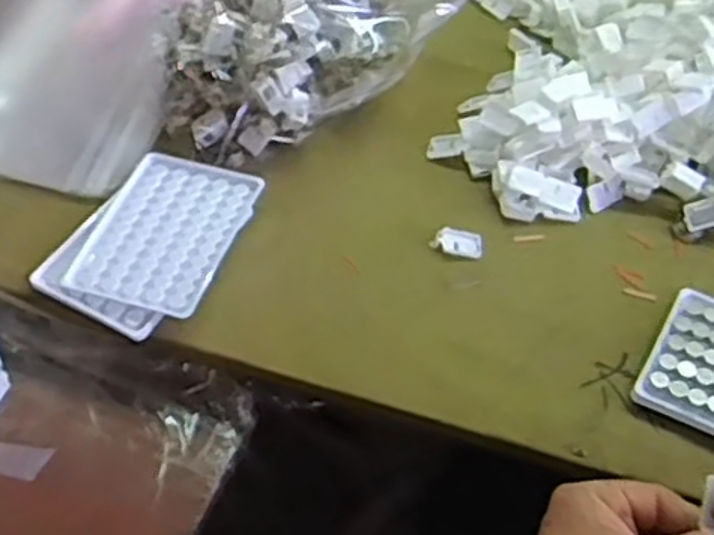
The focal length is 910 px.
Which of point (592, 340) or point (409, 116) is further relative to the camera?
point (409, 116)

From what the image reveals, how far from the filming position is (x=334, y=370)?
0.561 meters

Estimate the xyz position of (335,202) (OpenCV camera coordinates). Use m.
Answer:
(-0.015, -0.047, 0.653)

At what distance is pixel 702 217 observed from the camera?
63.1cm

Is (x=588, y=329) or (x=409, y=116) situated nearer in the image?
(x=588, y=329)

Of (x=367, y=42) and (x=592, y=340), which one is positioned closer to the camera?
(x=592, y=340)

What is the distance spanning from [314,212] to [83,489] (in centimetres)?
24.1

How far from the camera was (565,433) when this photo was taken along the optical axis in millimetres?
543

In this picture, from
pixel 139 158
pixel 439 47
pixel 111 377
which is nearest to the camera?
pixel 111 377

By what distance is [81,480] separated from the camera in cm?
55.9

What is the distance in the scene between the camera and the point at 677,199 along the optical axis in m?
0.651

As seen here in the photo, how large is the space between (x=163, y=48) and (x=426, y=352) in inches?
12.33

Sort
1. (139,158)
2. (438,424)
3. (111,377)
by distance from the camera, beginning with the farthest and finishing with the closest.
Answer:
(139,158)
(111,377)
(438,424)

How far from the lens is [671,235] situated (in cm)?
63.5

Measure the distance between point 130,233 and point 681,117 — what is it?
391mm

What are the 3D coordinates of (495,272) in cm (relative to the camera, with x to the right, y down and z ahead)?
(9.3, 0.4, 61.5)

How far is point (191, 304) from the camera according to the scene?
0.580 metres

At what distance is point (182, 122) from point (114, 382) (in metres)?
0.202

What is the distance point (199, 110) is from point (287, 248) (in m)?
0.137

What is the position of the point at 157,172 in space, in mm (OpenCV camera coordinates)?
(-144, -69, 659)

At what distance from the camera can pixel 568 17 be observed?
0.746m

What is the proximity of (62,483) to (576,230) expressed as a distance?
1.244 ft

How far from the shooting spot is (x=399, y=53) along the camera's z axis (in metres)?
0.681
